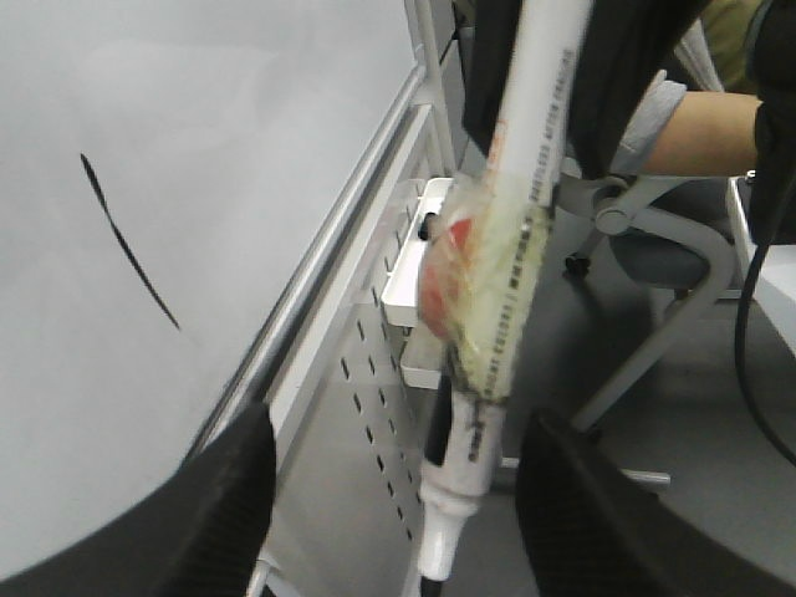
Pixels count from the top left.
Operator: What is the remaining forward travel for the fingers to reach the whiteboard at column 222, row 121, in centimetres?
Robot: ~20.4 cm
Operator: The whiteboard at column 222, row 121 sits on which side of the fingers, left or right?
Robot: Left
